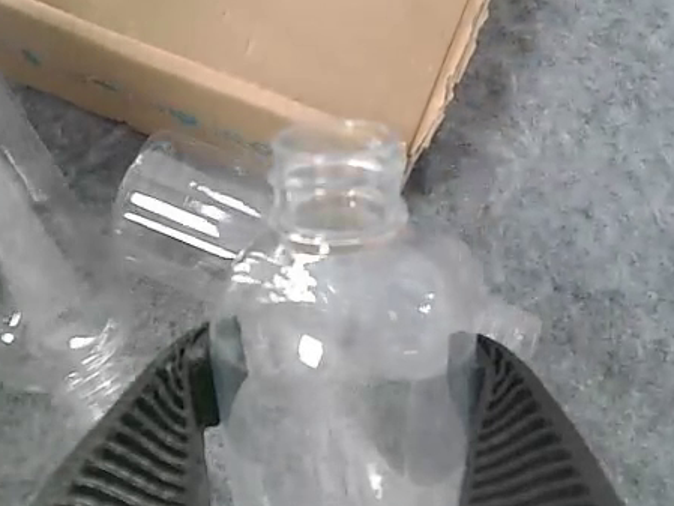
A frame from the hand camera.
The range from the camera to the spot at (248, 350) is 12 centimeters.
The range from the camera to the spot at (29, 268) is 20 centimeters.
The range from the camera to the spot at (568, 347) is 20 centimeters.
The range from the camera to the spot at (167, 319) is 20 centimeters.
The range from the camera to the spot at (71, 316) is 20 centimeters.
